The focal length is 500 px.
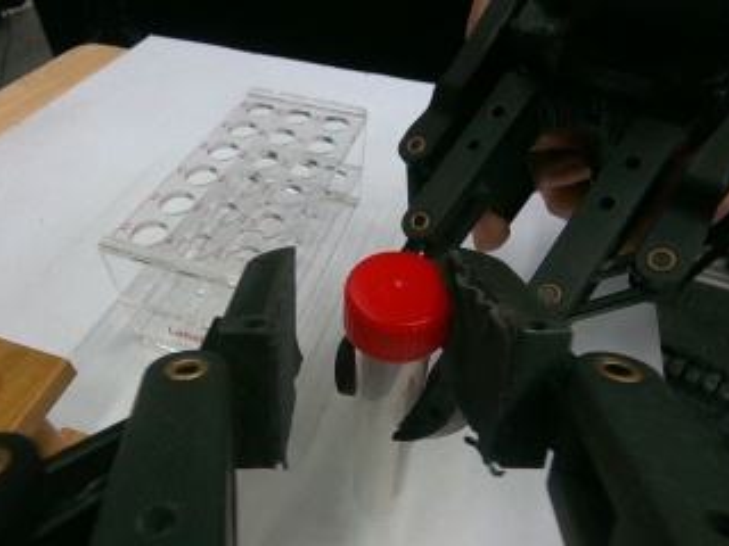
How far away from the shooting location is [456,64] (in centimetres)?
13.6

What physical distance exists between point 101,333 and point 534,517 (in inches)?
9.19

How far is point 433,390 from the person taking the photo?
0.116 metres

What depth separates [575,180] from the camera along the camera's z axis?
174mm

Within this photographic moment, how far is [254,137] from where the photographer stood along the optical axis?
277 millimetres

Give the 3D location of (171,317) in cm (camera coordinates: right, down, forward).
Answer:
(-9.7, 2.2, 24.2)

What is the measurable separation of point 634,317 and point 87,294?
12.52 inches

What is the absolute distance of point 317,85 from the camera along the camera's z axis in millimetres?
471

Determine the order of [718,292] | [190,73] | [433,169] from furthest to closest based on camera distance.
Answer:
[718,292], [190,73], [433,169]

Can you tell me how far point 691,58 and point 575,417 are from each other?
3.53 inches

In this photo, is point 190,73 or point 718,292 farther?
point 718,292

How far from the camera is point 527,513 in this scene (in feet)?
0.707

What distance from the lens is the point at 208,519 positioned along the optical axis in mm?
45

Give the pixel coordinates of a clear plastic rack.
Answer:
(231, 183)

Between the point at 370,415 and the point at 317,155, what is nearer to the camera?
the point at 370,415

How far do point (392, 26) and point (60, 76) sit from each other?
2.049 ft

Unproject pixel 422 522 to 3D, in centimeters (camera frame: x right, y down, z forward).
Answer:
(2.4, 10.5, 21.0)

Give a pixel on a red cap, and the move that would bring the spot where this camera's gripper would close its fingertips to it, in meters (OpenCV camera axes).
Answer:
(397, 305), offset (0.005, -0.002, -0.021)

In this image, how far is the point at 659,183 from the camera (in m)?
0.116
